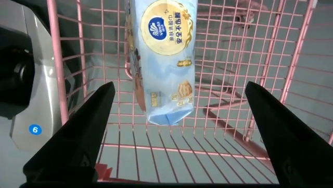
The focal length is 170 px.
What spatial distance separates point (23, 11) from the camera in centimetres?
57.2

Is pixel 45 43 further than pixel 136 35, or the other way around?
pixel 45 43

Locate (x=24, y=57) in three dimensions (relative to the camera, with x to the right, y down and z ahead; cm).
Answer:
(-53.2, -14.5, 63.8)

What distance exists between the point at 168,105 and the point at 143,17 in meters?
0.104

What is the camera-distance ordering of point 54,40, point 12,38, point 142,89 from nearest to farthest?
point 54,40, point 142,89, point 12,38

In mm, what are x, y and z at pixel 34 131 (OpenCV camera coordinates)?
(-568, 155, 735)

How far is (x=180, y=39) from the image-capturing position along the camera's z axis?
0.189m

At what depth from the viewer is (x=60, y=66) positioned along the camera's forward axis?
17.6 centimetres

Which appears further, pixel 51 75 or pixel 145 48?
pixel 51 75

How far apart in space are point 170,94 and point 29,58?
697 mm

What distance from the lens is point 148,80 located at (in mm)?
199

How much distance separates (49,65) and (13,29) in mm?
157

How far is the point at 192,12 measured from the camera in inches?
7.35

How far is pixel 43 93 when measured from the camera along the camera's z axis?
0.694m

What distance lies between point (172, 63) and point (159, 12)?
5.5 centimetres

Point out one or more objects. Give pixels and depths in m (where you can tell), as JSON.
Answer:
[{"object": "light-blue tissue pack", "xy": [164, 52], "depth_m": 0.191}, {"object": "pink wire cart", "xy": [234, 63]}]

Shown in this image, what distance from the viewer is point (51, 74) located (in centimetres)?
66.8

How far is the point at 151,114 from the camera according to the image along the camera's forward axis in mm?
215
